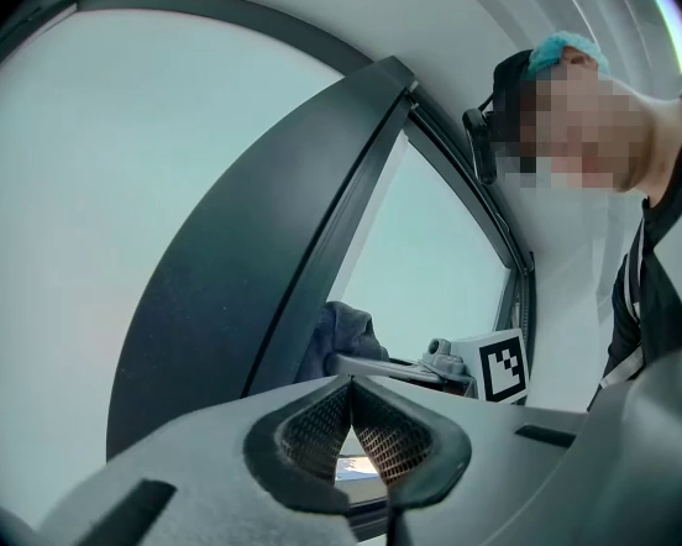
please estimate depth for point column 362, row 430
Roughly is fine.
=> 85 millimetres.
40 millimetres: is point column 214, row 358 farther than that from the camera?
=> Yes.
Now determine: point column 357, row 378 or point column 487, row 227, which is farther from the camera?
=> Point column 487, row 227 is further.
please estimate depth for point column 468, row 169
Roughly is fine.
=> That's 389 millimetres.
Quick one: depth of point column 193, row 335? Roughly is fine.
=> Maybe 86 millimetres.
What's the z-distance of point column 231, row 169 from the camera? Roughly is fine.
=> Roughly 110 millimetres.
